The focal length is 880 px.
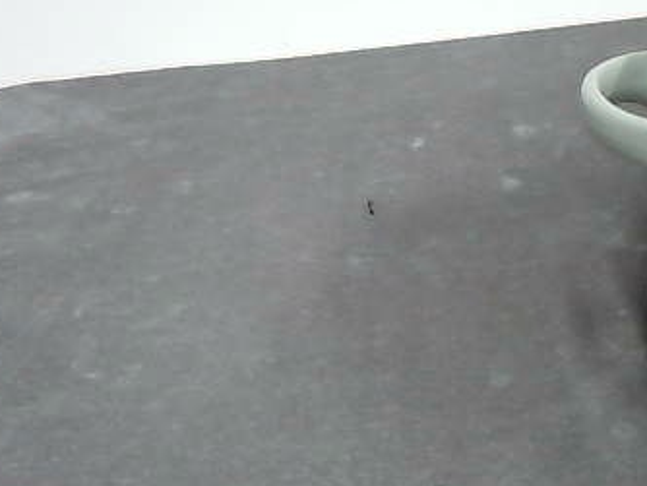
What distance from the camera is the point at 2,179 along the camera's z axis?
23.38 inches

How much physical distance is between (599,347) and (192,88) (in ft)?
1.508

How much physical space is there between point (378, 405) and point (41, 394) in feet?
0.464

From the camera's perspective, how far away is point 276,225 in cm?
47.9

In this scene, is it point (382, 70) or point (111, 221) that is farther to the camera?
point (382, 70)

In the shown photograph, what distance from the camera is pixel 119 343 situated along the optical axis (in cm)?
39.7

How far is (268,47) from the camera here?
0.740 metres

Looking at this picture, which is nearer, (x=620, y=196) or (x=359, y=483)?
(x=359, y=483)

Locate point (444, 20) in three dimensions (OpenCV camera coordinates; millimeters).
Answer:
(99, -181, 723)

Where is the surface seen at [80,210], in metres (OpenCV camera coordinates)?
(-0.139, -0.018, 0.533)

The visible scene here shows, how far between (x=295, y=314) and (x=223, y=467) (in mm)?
98

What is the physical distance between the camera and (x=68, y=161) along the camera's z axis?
0.608 meters

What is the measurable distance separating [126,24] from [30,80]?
95 mm

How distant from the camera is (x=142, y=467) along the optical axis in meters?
0.322

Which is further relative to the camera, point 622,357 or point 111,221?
point 111,221

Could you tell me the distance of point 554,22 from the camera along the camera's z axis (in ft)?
2.362

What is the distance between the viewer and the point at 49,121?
0.689 meters
